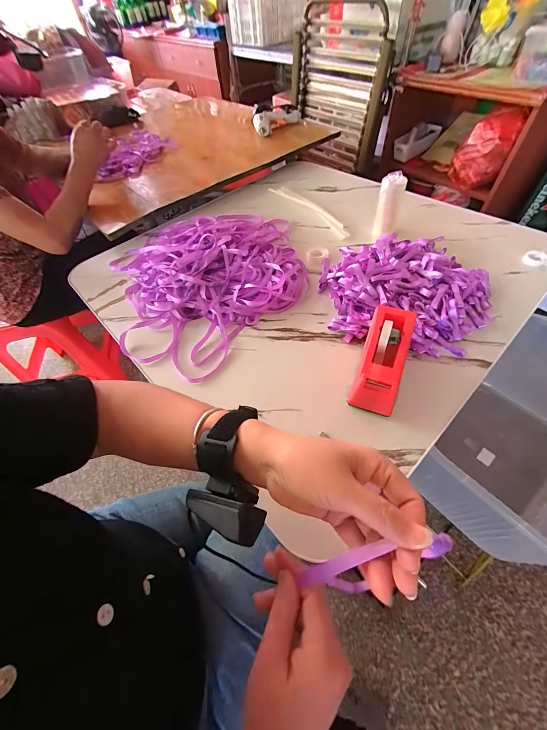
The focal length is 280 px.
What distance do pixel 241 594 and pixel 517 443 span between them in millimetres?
763

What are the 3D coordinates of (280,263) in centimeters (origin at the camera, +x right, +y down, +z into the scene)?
(1.5, -21.1, 58.2)

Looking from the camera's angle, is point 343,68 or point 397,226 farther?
point 343,68

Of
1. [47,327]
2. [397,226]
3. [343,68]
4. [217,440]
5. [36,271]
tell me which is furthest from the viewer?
[343,68]

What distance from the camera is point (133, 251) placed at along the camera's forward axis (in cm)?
66.5

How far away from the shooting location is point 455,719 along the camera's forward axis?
0.703 meters

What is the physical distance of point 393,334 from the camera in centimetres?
38.9

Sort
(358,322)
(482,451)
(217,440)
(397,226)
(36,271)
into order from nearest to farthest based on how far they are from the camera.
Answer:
(217,440)
(358,322)
(397,226)
(482,451)
(36,271)

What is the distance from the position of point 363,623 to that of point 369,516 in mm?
937

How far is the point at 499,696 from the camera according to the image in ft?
2.352

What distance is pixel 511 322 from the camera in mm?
478

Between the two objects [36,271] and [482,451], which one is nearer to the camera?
[482,451]

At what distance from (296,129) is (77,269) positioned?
975 mm

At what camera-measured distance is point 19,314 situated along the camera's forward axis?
85.8 cm

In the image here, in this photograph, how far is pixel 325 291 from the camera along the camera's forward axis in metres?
0.547

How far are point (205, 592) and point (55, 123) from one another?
1.740m

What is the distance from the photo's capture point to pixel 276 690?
0.181m

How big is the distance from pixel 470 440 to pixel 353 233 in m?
0.649

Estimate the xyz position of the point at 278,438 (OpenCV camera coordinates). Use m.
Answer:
(0.004, 0.054, 0.208)

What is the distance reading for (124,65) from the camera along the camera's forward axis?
5.734 ft

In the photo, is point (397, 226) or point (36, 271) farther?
point (36, 271)

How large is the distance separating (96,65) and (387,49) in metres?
1.433

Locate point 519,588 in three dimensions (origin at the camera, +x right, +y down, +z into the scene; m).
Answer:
(0.740, 0.671, 0.844)
